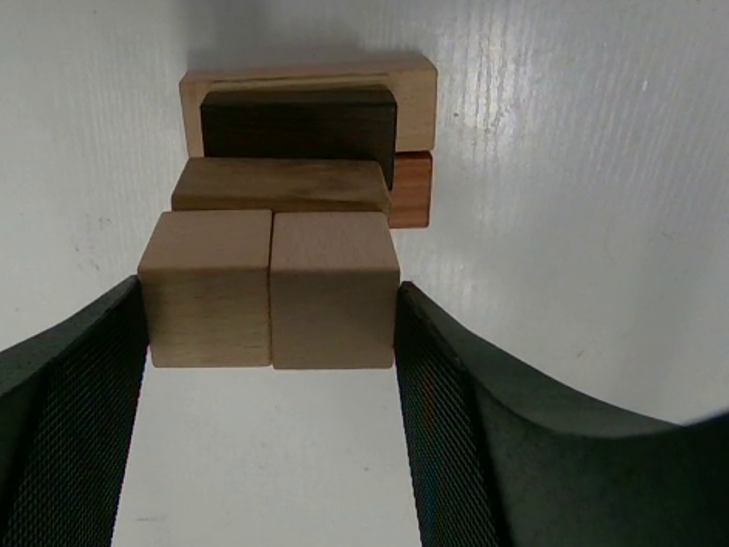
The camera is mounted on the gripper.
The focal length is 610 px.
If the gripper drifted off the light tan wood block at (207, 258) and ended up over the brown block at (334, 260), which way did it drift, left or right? right
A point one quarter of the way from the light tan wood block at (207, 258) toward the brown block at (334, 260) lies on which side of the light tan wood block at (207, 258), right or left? right
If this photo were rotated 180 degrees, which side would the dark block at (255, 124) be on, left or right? right
